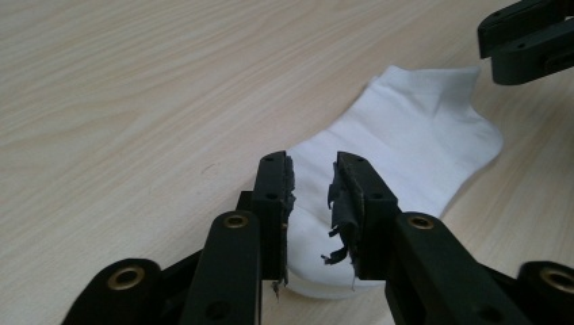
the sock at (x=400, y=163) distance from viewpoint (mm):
185
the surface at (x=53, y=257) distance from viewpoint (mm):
130
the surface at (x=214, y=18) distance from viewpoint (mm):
240
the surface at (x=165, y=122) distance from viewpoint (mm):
177
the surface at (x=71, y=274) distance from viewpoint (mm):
127
